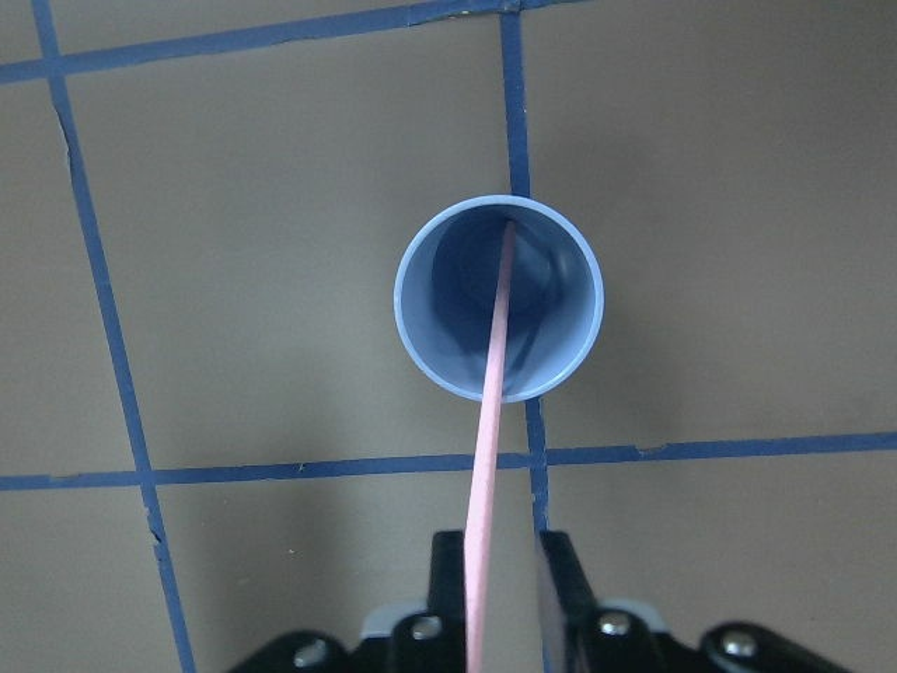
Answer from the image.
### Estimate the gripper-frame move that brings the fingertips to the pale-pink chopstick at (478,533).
Left 0.005 metres / up 0.009 metres / forward 0.005 metres

